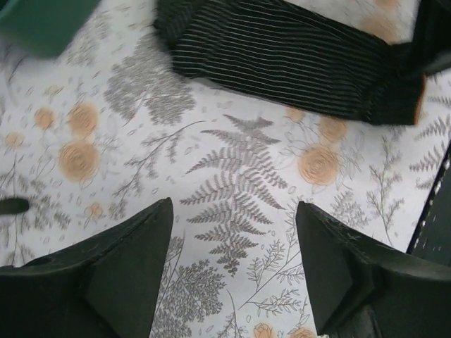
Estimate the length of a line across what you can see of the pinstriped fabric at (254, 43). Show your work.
Physical size ~ 25.6 cm
Opposite edges: (157, 17), (423, 90)
Apparent size = sqrt((423 - 157)**2 + (90 - 17)**2) = 276 px
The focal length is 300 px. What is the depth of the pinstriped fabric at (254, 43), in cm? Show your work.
Depth = focal length * physical size / apparent size = 300 * 25.6 / 276 = 27.8 cm
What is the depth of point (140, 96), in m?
0.303
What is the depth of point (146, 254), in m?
0.109
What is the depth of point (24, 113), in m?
0.301
